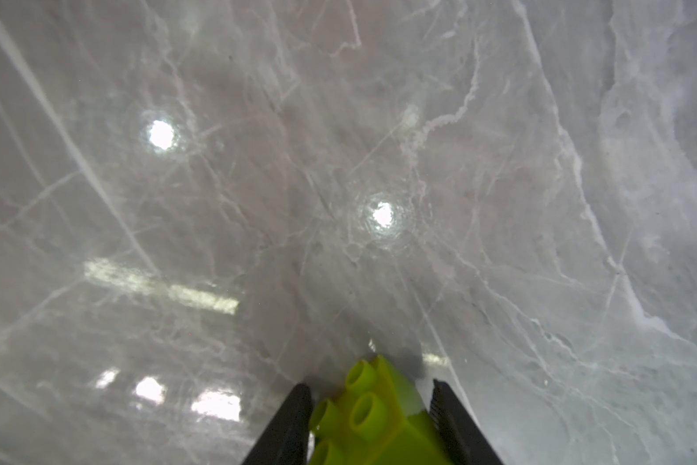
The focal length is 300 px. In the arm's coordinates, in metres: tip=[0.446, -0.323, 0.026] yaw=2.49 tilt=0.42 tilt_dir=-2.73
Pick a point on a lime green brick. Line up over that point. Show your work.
Lime green brick: pixel (378, 457)
Spot straight below the gripper: (373, 399)
Offset right in the image: about -0.004 m
Offset up in the image: about 0.001 m
Image right, in the arm's axes = (cos(yaw), sin(yaw)) = (cos(2.49), sin(2.49)) = (-0.795, 0.606)
Image up, in the arm's axes = (-sin(yaw), cos(yaw)) = (-0.606, -0.795)
Move = offset right * image right + offset up * image up = -0.004 * (-0.795, 0.606) + 0.001 * (-0.606, -0.795) = (0.003, -0.003) m
Target = tip + move = (0.446, -0.323) + (0.003, -0.003) = (0.449, -0.326) m
Distance to move = sqrt(0.003^2 + (-0.003)^2) = 0.004 m
Lined up to begin with (within 0.02 m)? 0.004 < 0.02, so yes
